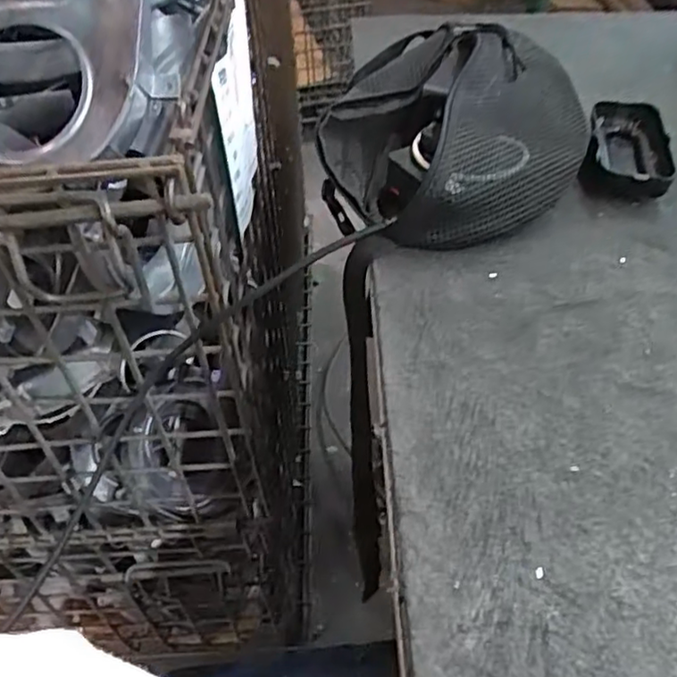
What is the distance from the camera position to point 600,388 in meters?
0.363

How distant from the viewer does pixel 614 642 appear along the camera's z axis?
0.902 feet

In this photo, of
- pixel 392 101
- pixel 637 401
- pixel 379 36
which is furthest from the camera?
pixel 379 36

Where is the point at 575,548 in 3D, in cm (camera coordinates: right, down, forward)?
(10.8, 9.6, 30.2)

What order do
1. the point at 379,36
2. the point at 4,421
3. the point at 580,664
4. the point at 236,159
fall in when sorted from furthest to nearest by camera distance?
the point at 379,36 → the point at 4,421 → the point at 236,159 → the point at 580,664

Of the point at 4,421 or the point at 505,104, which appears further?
the point at 4,421

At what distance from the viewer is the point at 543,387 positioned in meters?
0.363

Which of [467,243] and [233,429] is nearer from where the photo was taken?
[467,243]

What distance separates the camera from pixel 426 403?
1.168ft

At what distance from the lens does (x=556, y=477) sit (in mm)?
327

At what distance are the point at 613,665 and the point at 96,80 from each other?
414mm

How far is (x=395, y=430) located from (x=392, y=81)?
306 mm

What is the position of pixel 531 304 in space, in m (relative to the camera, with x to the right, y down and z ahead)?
(0.119, -0.021, 0.406)

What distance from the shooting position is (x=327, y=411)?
4.238 feet

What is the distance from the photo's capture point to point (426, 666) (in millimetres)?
268

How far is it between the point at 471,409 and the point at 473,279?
0.102 m

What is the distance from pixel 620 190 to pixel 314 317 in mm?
994

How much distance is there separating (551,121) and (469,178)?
0.376 ft

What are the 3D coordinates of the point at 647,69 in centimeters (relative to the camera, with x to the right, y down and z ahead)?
(27.4, -23.8, 58.3)

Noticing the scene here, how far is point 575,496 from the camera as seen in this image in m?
0.320

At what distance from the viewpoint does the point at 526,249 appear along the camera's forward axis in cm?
43.8

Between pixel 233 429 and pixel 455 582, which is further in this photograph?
pixel 233 429

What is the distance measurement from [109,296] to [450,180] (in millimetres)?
226
